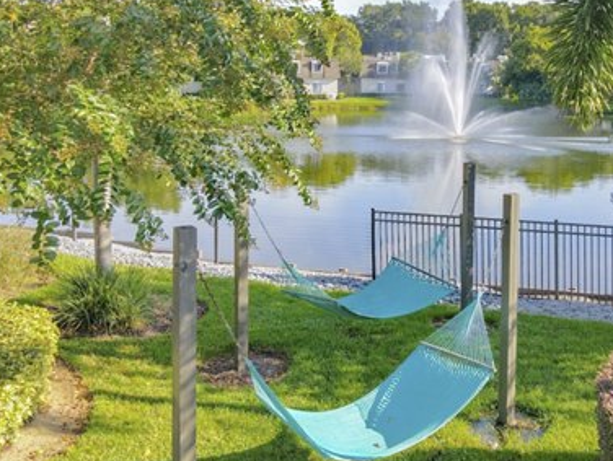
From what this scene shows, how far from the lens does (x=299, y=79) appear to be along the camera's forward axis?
458 cm

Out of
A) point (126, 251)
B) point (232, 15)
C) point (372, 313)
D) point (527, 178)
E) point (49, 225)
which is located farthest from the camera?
point (527, 178)

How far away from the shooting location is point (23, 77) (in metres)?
3.76

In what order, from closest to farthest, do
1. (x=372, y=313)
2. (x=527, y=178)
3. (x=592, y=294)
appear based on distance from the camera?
(x=372, y=313) < (x=592, y=294) < (x=527, y=178)

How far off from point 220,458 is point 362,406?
95 cm

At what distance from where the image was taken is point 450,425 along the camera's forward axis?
17.1 feet

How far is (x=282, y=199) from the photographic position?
18.6 meters

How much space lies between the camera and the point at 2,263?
31.1ft

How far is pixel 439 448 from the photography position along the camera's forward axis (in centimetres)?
487

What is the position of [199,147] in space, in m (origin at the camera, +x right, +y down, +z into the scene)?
(-0.57, -0.45, 4.03)

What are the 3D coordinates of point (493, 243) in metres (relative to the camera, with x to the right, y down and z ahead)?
(2.94, 0.21, 11.48)

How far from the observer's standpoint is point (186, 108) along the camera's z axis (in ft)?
14.6

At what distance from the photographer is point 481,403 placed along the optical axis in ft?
18.4

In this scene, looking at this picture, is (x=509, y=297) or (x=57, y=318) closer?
(x=509, y=297)

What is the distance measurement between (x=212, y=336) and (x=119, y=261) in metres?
4.48

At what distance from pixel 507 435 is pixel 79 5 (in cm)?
384

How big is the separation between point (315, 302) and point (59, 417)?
2.46 metres

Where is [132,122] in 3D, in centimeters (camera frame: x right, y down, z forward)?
(-91, -57, 397)

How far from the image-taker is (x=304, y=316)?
809 centimetres

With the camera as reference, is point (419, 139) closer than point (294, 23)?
No

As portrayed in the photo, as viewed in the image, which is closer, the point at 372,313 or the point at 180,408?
the point at 180,408

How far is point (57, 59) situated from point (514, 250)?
10.6ft

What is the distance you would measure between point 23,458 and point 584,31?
472cm
